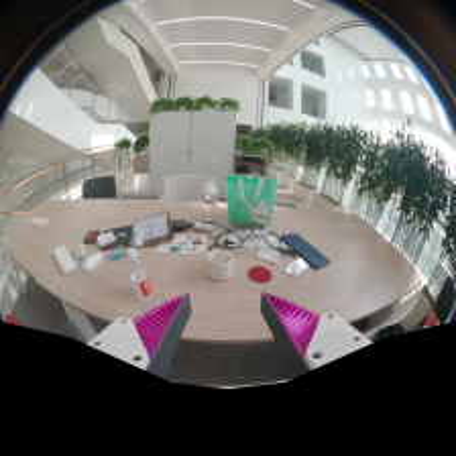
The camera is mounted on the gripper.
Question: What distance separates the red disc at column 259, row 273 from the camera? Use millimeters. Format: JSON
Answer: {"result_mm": 636}

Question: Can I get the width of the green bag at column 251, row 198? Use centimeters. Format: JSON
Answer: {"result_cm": 24.7}

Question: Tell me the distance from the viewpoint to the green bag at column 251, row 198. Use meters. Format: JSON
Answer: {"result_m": 0.903}

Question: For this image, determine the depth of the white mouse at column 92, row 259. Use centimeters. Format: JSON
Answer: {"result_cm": 54.0}

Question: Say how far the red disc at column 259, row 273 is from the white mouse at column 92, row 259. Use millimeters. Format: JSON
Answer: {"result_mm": 663}

